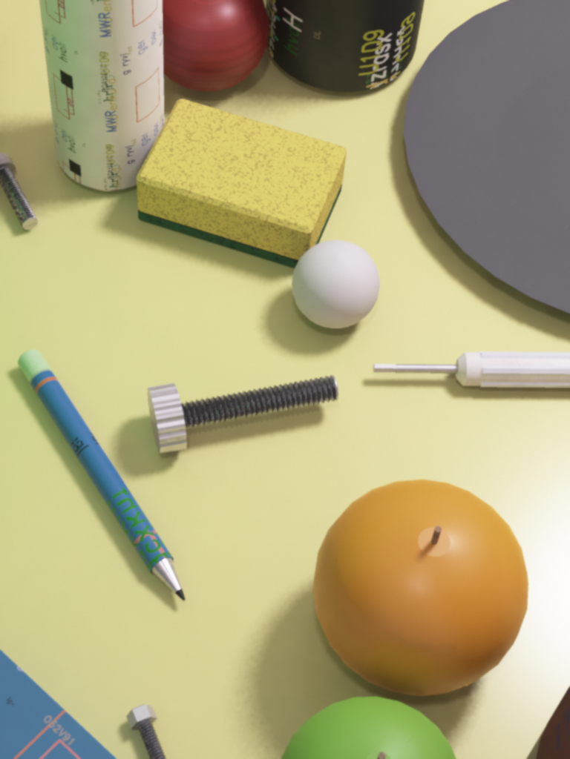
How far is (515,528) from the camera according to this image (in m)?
0.629

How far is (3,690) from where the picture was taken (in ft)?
1.772

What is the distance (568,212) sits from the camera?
72.0 cm

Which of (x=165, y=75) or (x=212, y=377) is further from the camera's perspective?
(x=165, y=75)

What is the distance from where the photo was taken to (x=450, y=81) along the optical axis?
0.752 meters

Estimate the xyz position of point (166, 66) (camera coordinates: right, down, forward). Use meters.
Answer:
(-0.058, -0.154, 0.727)

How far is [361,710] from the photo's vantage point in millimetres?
522

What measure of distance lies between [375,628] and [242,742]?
0.260ft

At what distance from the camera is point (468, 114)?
0.743 metres

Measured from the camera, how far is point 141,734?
56.6 cm

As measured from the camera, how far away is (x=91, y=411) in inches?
25.52

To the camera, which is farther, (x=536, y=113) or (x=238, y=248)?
(x=536, y=113)

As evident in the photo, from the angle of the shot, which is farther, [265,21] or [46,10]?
[265,21]

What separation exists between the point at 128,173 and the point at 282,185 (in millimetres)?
76

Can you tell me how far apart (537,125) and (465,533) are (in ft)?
0.936

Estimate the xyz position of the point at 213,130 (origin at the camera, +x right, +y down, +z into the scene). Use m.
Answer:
(-0.034, -0.118, 0.699)

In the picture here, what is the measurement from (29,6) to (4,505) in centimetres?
29.8
